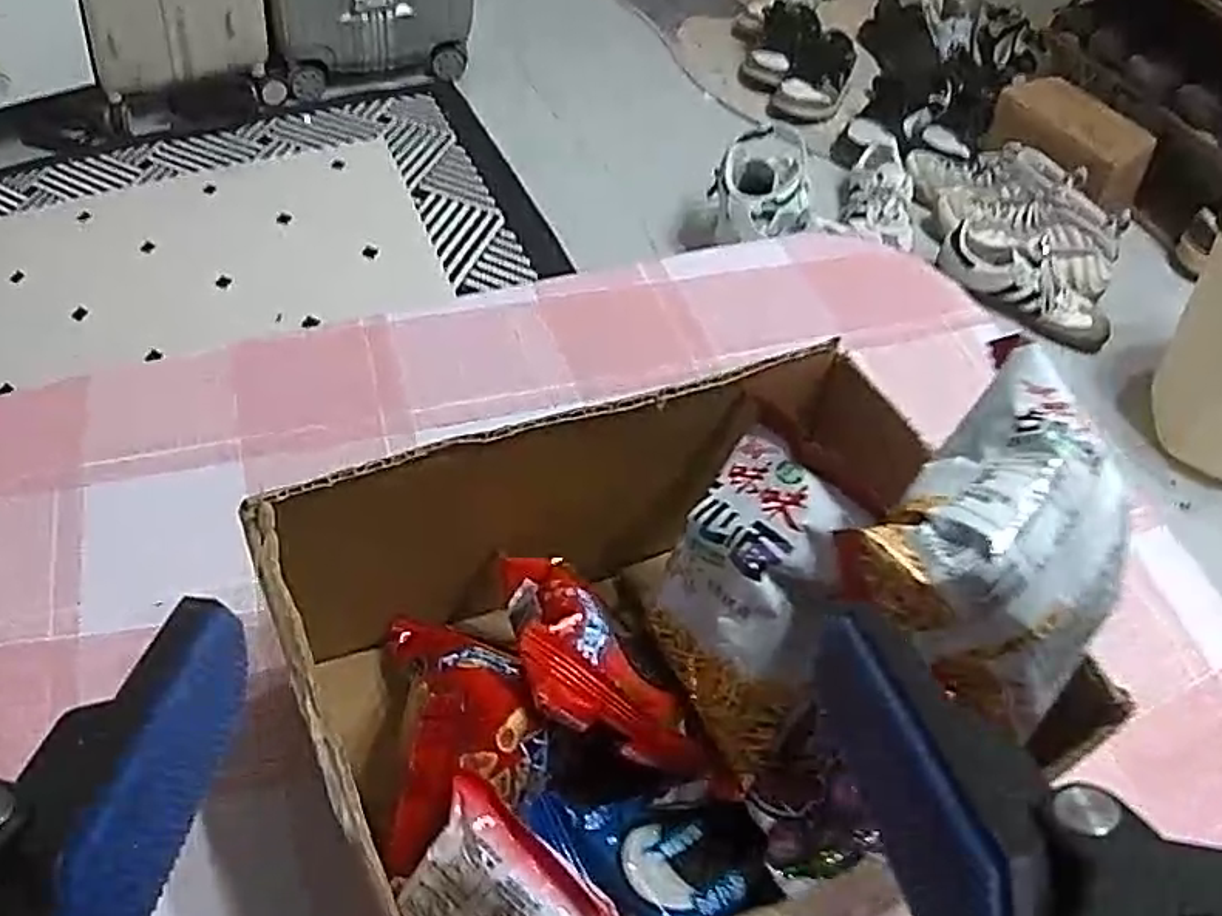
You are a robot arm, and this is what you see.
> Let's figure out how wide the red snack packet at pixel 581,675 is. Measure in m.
I'd put it at 0.030 m.
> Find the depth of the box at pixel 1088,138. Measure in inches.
Roughly 49.2 in.
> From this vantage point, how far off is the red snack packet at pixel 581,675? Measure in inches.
The camera is 9.8 in from the red snack packet at pixel 581,675.
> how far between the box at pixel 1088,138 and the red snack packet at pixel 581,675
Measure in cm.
137.1 cm
